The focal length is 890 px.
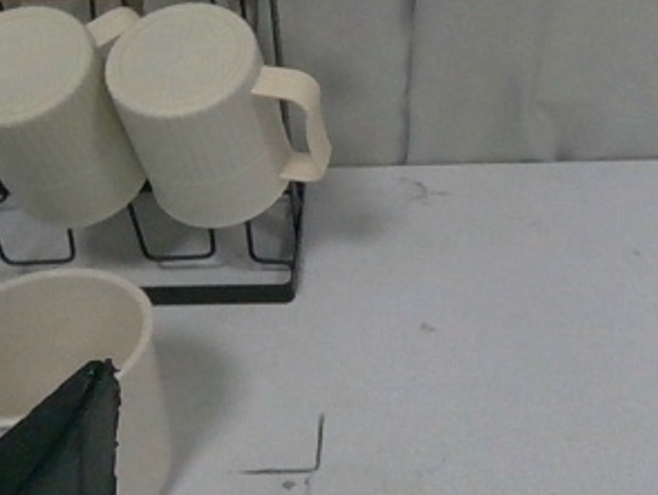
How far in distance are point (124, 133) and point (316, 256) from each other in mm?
155

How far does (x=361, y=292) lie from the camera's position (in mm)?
530

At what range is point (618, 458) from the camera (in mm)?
423

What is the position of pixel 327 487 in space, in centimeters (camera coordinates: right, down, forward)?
(0.0, 10.8, 41.8)

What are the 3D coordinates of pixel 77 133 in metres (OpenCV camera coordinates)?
(-0.122, -0.056, 0.437)

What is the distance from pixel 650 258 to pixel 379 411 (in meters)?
0.208

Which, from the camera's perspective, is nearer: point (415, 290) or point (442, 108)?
point (415, 290)

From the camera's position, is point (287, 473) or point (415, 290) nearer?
point (287, 473)

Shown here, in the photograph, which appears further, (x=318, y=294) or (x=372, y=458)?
(x=318, y=294)

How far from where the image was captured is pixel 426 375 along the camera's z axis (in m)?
0.473

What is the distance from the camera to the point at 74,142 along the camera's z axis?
17.37 inches

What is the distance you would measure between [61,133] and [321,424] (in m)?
0.190

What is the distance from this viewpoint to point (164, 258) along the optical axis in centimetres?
55.0

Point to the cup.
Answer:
(48, 370)

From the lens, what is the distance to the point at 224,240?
0.552 meters

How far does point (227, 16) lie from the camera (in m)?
0.440

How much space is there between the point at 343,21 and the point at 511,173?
16.7 cm

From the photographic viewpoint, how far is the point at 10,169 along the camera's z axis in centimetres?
45.6
